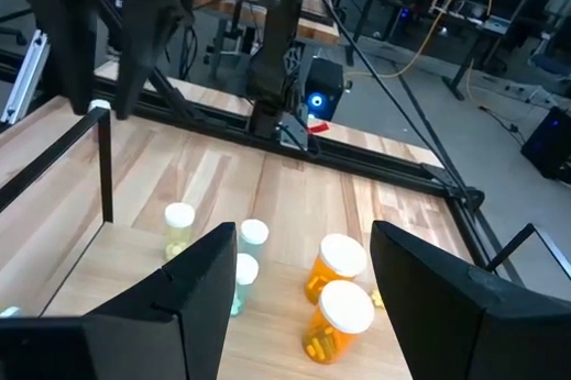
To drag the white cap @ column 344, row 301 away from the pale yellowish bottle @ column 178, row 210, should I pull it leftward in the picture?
no
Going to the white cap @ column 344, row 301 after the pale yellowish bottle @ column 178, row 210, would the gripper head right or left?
right
